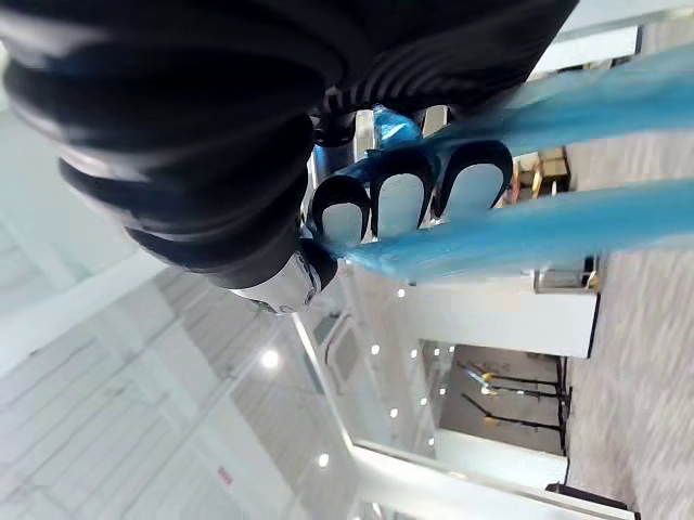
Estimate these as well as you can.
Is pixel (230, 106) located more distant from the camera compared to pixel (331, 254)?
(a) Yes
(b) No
(b) No

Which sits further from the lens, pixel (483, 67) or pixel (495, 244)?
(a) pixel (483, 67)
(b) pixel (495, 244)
(b) pixel (495, 244)

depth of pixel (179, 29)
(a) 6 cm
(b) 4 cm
(b) 4 cm

